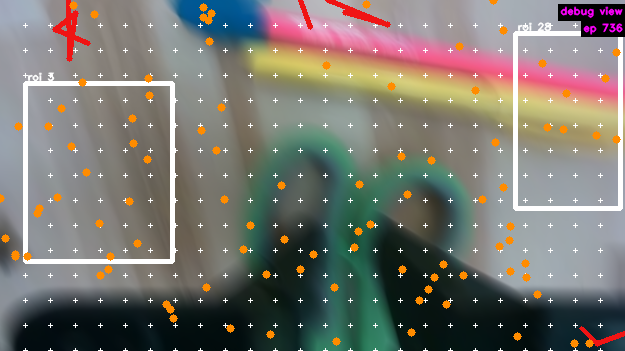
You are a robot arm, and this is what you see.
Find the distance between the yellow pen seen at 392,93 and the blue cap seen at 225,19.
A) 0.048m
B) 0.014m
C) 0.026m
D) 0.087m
A)
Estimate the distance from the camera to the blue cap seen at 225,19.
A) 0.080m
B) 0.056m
A)
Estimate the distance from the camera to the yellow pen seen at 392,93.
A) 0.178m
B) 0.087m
B)
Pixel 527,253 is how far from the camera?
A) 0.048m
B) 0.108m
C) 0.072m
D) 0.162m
B)
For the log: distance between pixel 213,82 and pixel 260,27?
0.019m
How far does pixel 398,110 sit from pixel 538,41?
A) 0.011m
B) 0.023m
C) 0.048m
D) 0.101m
C)
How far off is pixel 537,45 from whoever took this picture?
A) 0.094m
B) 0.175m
A)
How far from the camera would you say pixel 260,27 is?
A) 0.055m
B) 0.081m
B)
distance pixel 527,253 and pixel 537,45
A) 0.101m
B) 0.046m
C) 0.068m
C)
